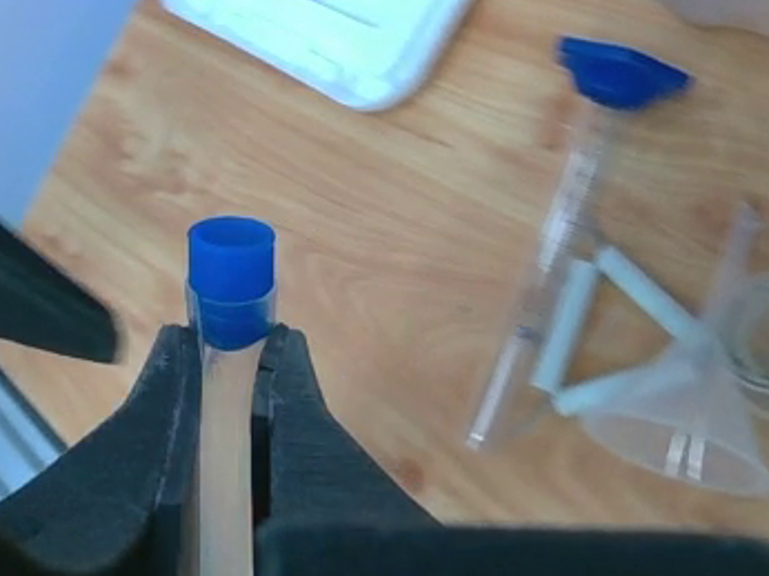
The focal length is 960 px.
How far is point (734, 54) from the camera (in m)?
0.378
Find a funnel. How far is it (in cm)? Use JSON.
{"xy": [672, 421], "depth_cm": 35.2}
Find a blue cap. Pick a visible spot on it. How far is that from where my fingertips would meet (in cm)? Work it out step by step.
Where the fingertips would meet: at (242, 358), depth ≈ 14.9 cm
Blue cap: at (625, 81), depth ≈ 36.3 cm
Forward = object depth - fingertip depth = 36.3 - 14.9 = 21.4 cm
Right of the fingertips ≈ 13.7 cm
Down from the fingertips ≈ -7.7 cm
Straight-line distance = sqrt(forward^2 + right^2 + down^2) = sqrt(21.4^2 + 13.7^2 + (-7.7)^2) = 26.6 cm
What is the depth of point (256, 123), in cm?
53.3
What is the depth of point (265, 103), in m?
0.533
